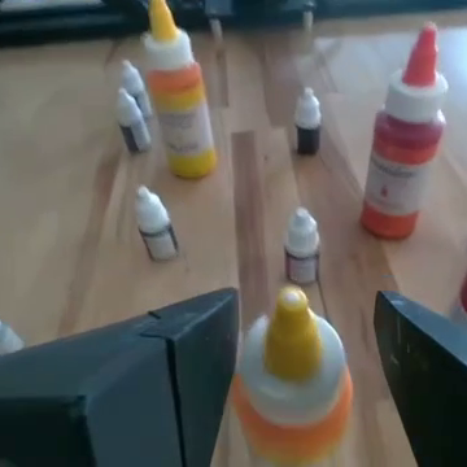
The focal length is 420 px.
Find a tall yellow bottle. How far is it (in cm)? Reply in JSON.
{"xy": [174, 78], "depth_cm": 25.7}
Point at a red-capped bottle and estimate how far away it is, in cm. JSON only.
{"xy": [410, 122], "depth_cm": 20.3}
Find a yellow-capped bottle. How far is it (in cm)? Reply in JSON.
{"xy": [292, 389], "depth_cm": 10.1}
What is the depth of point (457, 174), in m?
0.302
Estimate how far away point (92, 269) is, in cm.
25.7
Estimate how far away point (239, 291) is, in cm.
24.2
